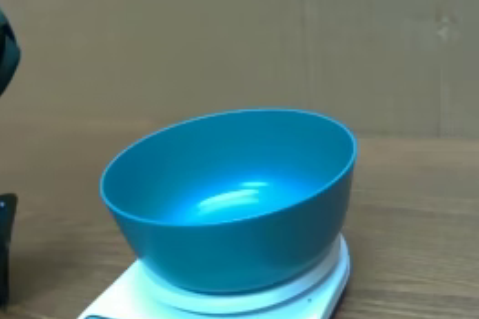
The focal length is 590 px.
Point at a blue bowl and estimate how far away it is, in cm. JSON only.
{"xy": [228, 186], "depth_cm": 46.7}
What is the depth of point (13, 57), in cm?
39.6
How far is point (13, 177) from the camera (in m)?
0.68
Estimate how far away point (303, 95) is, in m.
0.69
